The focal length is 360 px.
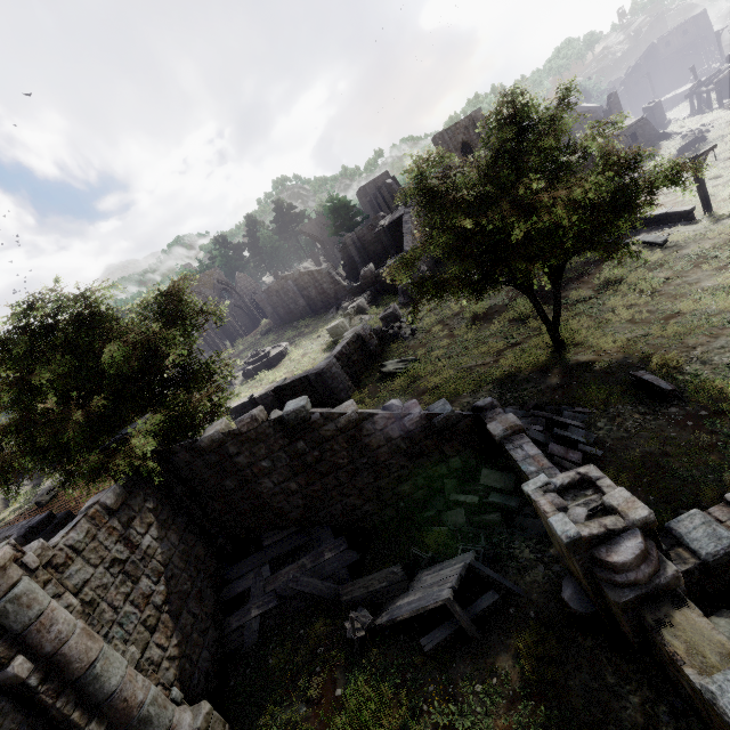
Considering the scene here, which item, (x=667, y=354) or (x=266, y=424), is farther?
(x=667, y=354)

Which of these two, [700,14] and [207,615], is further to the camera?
[700,14]

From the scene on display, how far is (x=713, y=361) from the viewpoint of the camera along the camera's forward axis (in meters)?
11.2

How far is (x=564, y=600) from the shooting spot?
7340 millimetres

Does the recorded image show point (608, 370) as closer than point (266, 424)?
No

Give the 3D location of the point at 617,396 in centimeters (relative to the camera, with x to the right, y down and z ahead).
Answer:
(818, 102, 1181)

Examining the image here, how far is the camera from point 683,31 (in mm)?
65500

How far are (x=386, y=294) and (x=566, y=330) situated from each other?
23.9 metres

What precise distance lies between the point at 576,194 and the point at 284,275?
1409 inches

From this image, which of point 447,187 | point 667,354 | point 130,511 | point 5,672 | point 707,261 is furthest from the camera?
point 707,261

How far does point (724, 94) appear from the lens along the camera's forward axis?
1563 inches

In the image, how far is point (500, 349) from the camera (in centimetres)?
1836

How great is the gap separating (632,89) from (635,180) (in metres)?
87.2

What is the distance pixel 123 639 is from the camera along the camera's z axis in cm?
738

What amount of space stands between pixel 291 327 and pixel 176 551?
3379cm

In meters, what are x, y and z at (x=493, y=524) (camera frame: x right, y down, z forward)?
(3.40, 4.22, 9.67)

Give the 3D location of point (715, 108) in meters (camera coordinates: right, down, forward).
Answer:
(36.49, -26.64, 37.97)

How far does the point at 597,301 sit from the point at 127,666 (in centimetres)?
2113

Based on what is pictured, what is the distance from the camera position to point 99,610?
23.8ft

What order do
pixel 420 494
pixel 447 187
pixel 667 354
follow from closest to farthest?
pixel 420 494, pixel 667 354, pixel 447 187

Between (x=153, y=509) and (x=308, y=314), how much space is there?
35235mm

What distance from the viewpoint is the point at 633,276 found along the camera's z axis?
695 inches

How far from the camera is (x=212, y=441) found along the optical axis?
10242 mm
